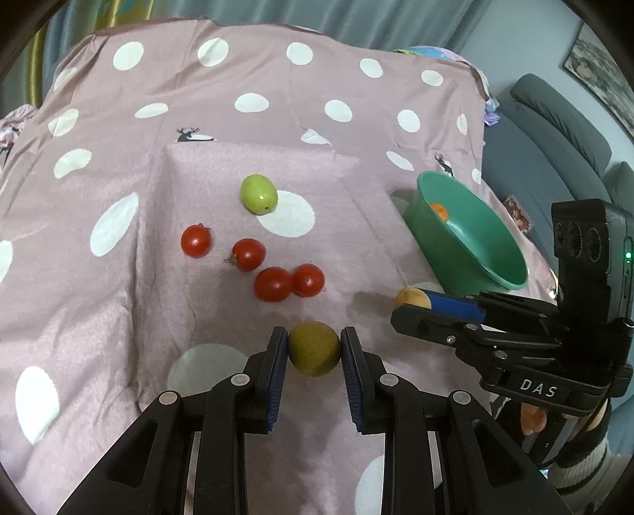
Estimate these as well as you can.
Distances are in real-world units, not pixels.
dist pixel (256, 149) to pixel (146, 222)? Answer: 170 mm
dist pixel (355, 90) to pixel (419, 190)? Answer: 421 mm
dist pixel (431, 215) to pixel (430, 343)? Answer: 129 mm
